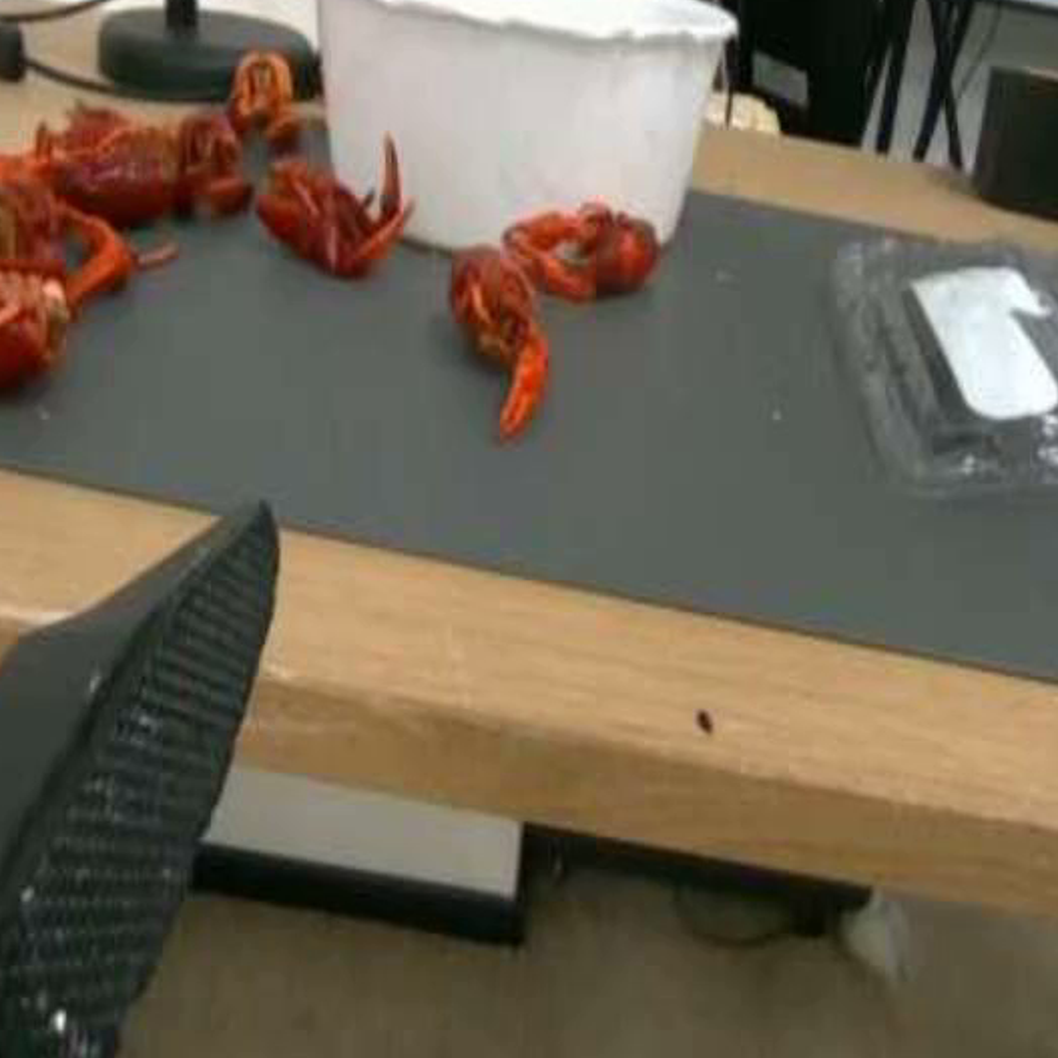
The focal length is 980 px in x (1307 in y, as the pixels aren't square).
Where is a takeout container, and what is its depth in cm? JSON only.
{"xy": [533, 85], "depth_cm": 42.5}
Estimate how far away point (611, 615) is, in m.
0.267
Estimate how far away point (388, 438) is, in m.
0.323
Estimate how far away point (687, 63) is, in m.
0.458
